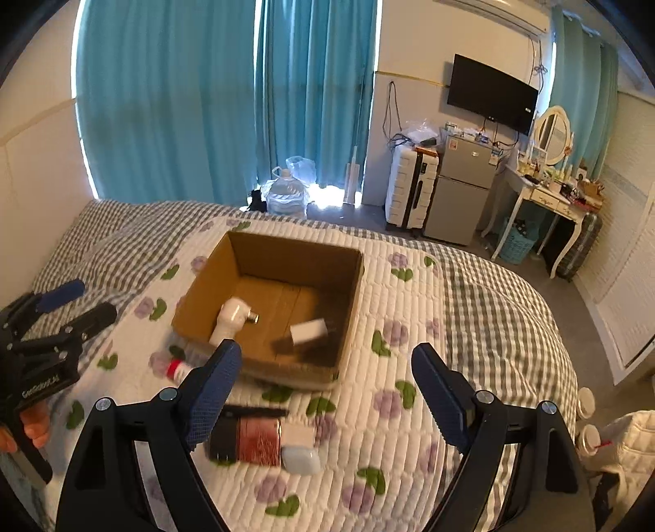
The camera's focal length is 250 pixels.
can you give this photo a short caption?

open box on a bed, gripper ready

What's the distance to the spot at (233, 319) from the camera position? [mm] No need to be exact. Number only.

368

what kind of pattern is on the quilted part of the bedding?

it has purple flowers and green leaves on a pale background.

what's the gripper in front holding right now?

nothing, its jaws are open

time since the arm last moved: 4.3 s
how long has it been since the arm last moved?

4.3 s

